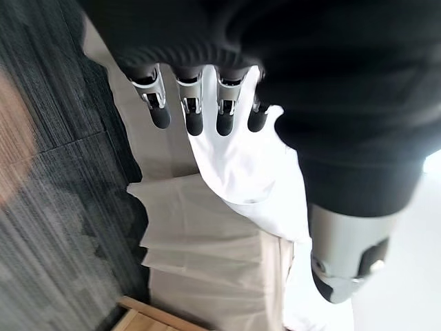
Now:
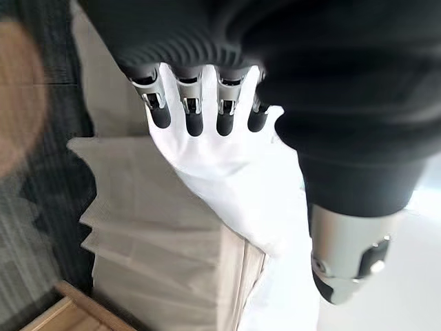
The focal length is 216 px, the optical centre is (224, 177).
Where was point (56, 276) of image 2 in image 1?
[119, 293]
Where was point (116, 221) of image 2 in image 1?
[169, 241]
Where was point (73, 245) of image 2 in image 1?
[129, 265]
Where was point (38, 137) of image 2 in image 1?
[86, 182]
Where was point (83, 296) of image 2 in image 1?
[146, 306]
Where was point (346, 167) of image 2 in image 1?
on the gripper
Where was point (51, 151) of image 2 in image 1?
[97, 191]
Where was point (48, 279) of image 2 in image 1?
[113, 297]
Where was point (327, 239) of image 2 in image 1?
on the gripper
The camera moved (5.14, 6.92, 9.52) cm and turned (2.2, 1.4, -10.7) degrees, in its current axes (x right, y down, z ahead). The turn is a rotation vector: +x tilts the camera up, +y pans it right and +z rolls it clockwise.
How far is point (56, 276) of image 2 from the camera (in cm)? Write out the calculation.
In image 1: (119, 293)
Lens distortion: small
Corrected for the turn = (119, 293) rotated by (-2.2, -1.4, 10.7) degrees = (89, 283)
Shift in x = 89 - 56 = 33 px
Pixels from centre = 89 - 224 = -135 px
Depth = (focal length · move right - pixels from centre · move ahead) / shift = (216 · 5.14 - (-135) · 9.52) / 33 = (1110.24 - (-1285.2)) / 33 = 2395.44 / 33 = 72.6 cm
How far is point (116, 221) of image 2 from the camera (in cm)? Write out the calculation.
In image 1: (169, 241)
Lens distortion: small
Corrected for the turn = (169, 241) rotated by (-2.2, -1.4, 10.7) degrees = (151, 238)
Shift in x = 151 - 116 = 35 px
Pixels from centre = 151 - 224 = -73 px
Depth = (focal length · move right - pixels from centre · move ahead) / shift = (216 · 5.14 - (-73) · 9.52) / 35 = (1110.24 - (-694.96)) / 35 = 1805.2 / 35 = 51.6 cm
